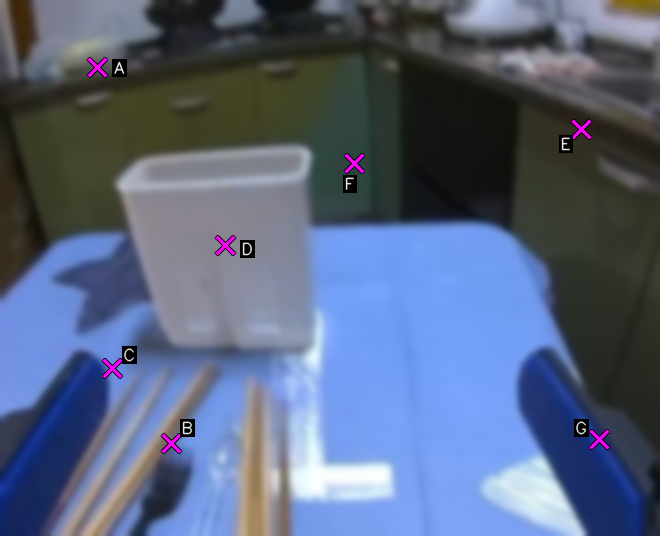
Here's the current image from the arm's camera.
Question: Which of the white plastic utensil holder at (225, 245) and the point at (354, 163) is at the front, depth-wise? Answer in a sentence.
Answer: Between the point at (354, 163) and the white plastic utensil holder at (225, 245), the nearer to the camera turns out to be the white plastic utensil holder at (225, 245).

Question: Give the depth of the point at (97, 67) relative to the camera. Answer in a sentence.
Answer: The z-distance from the camera to the point at (97, 67) is 159.0 centimetres.

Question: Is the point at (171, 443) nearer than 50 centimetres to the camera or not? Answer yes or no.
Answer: yes

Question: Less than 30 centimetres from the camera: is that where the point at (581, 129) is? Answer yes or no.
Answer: no

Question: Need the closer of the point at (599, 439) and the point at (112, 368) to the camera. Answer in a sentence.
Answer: Of the point at (599, 439) and the point at (112, 368), the lower depth value goes to the point at (599, 439).

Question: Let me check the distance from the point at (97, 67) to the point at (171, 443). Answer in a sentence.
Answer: The straight-line distance between the point at (97, 67) and the point at (171, 443) is 167.9 centimetres.

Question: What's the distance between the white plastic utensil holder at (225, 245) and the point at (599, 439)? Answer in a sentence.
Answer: Measured point to point, the white plastic utensil holder at (225, 245) and the point at (599, 439) are 32.1 centimetres apart.

